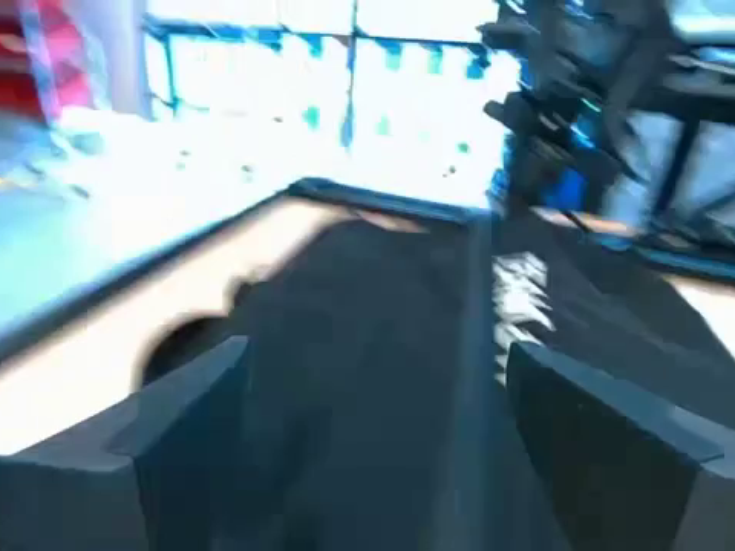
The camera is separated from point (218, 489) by 87 millimetres.
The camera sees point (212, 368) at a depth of 86 millimetres.
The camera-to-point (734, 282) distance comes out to 665 millimetres.
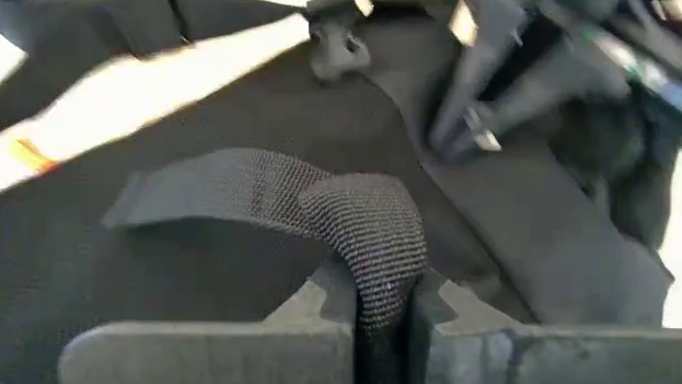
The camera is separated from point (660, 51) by 140 millimetres.
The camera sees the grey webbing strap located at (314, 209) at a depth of 85 millimetres.
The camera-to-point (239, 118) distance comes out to 219 millimetres.
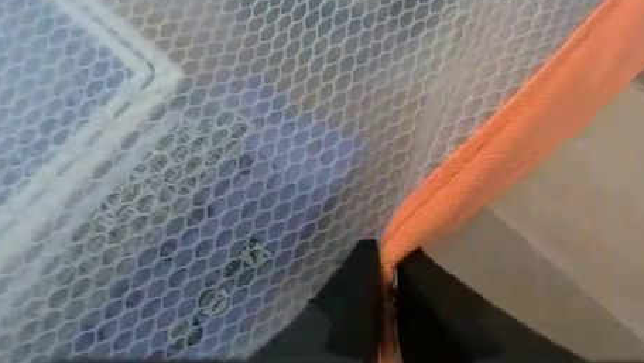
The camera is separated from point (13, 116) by 119 millimetres.
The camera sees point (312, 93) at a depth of 121 millimetres.
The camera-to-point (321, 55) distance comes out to 121 millimetres.
